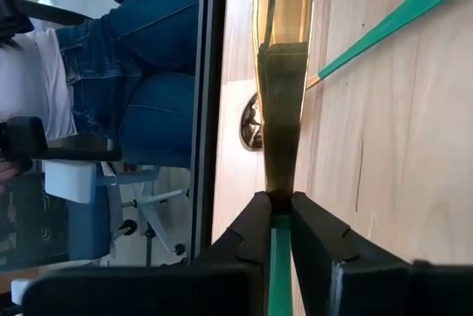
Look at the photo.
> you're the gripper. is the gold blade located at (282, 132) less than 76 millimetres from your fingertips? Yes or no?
Yes.
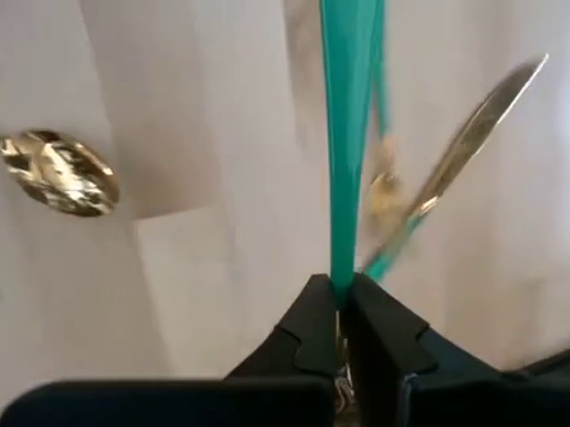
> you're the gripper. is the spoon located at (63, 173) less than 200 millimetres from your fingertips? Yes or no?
Yes.
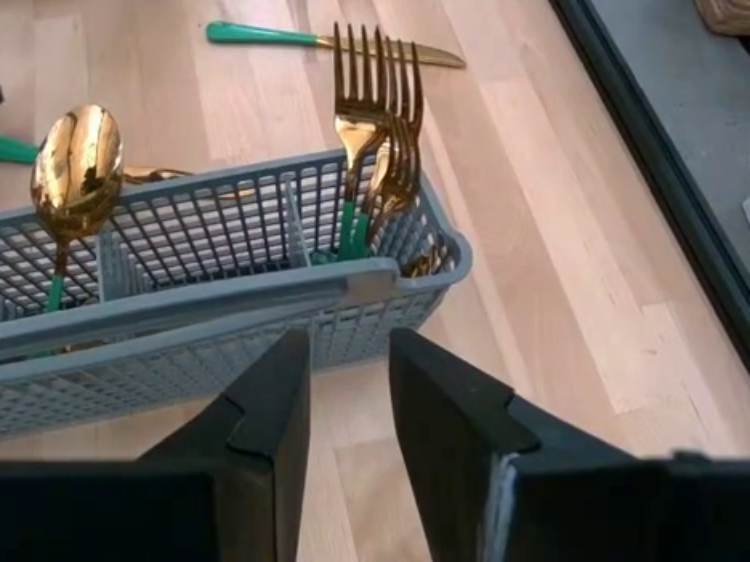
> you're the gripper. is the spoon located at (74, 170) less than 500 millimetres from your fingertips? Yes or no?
Yes.
